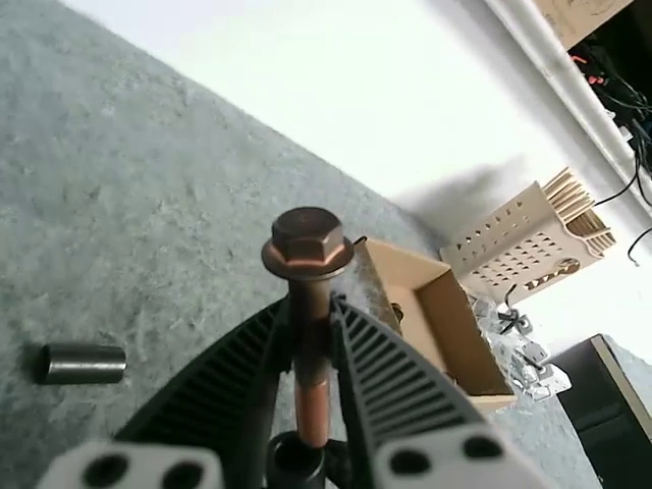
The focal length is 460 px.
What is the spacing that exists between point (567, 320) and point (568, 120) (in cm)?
56.3

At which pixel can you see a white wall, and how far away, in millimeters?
(358,92), 498 millimeters

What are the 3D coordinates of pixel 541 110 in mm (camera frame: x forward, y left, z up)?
(573, -267, 168)

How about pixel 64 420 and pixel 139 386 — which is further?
pixel 139 386

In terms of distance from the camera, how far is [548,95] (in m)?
0.556

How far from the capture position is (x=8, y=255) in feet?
0.731

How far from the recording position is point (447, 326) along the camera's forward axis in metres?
0.486

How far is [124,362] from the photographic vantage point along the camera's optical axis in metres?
0.219

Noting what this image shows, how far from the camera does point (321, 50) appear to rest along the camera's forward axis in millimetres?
453

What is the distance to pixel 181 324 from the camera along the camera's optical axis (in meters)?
0.267

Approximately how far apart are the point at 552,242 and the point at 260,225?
1.392ft

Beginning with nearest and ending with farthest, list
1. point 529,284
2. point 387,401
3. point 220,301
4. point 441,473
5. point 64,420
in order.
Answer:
point 441,473, point 387,401, point 64,420, point 220,301, point 529,284

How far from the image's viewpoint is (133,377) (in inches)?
9.07

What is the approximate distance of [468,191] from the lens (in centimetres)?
65.9

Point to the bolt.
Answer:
(307, 250)

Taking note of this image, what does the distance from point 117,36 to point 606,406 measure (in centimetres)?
130.9

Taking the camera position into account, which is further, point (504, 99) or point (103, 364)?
point (504, 99)

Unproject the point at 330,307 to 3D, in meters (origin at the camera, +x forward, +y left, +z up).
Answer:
(0.121, -0.001, -0.016)

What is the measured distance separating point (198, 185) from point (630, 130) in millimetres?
642
